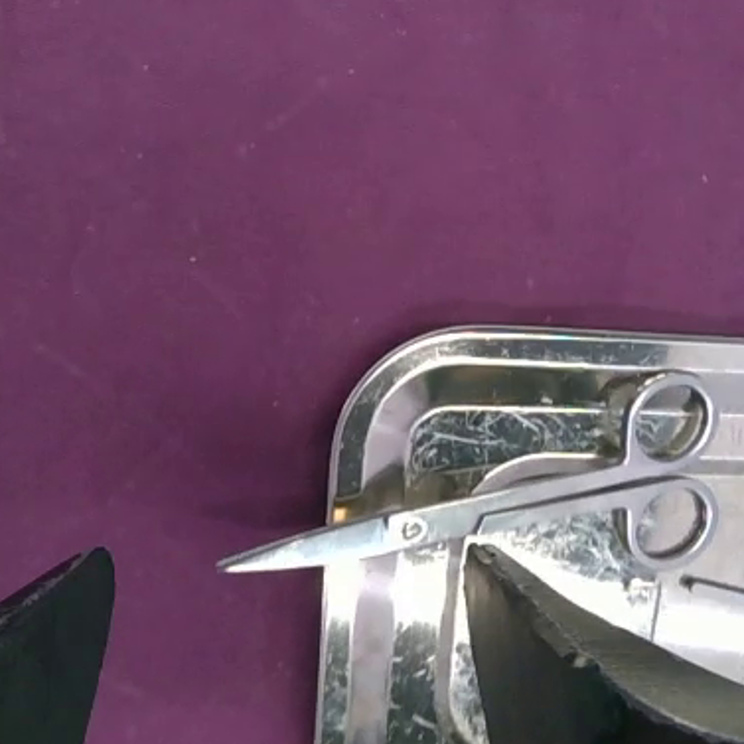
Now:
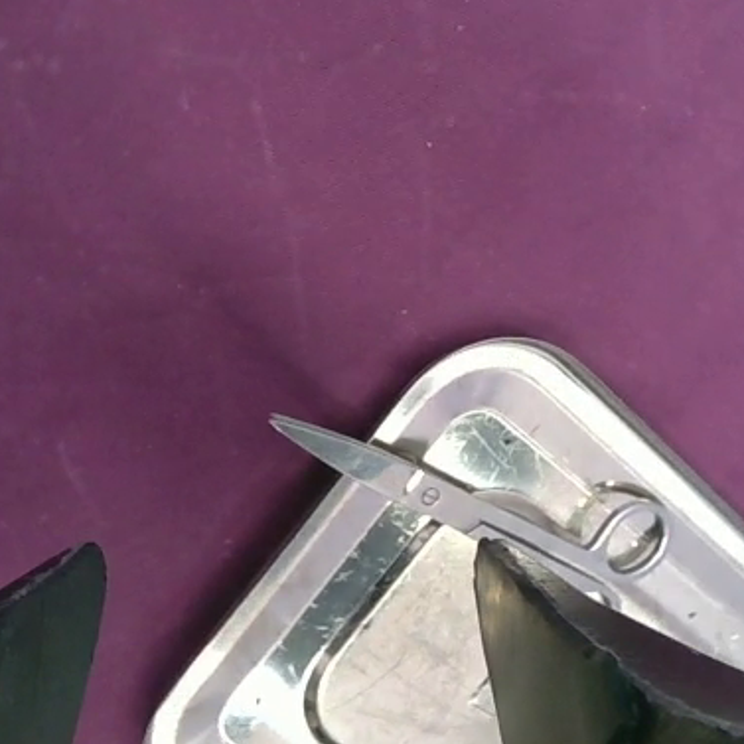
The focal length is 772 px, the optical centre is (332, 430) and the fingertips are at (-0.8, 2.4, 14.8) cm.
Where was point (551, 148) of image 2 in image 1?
[299, 174]
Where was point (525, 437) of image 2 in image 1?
[490, 407]
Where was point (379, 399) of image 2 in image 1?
[321, 474]
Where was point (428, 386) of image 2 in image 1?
[352, 438]
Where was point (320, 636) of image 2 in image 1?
[424, 680]
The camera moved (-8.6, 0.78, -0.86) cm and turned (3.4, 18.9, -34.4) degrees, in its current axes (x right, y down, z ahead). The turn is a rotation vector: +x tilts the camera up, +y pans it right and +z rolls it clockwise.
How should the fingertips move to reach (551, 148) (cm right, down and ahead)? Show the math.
Same point in image 1: (299, 174)
Lens distortion: small
With the camera's turn undone = (299, 174) rotated by (-3.4, -18.9, 34.4) degrees = (195, 165)
Shift in x = 195 - 551 = -356 px
Pixels from centre = 195 - 332 = -137 px
Depth = (focal length * move right - pixels from centre * move ahead) / shift = (772 * (-8.6) - (-137) * (-0.86)) / (-356) = (-6639.2 - 117.82) / (-356) = -6757.02 / (-356) = 19.0 cm
Right of the camera = (x - centre x) * depth / focal length = (551 - 332) * 19.0 / 772 = 5.4 cm
Down from the camera = (y - centre y) * depth / focal length = (148 - 430) * 19.0 / 772 = -6.9 cm
From the fingertips = (right, down, depth) - fingertips = (5.4, -6.9, 19.0) - (-0.8, 2.4, 14.8) = (6.2, -9.3, 4.2) cm
Is that point where the fingertips would close? no
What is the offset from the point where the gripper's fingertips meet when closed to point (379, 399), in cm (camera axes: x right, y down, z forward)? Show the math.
Same point in image 1: (321, 474)
Lens distortion: small
With the camera's turn undone = (321, 474) rotated by (-3.4, -18.9, 34.4) degrees = (31, 429)
Shift in x = 31 - 379 = -348 px
Pixels from centre = 31 - 332 = -301 px
Depth = (focal length * move right - pixels from centre * move ahead) / shift = (772 * (-8.6) - (-301) * (-0.86)) / (-348) = (-6639.2 - 258.86) / (-348) = -6898.06 / (-348) = 19.8 cm
Right of the camera = (x - centre x) * depth / focal length = (379 - 332) * 19.8 / 772 = 1.2 cm
Down from the camera = (y - centre y) * depth / focal length = (399 - 430) * 19.8 / 772 = -0.8 cm
From the fingertips = (right, down, depth) - fingertips = (1.2, -0.8, 19.8) - (-0.8, 2.4, 14.8) = (2.0, -3.2, 5.0) cm
Is that point where the fingertips would close? no
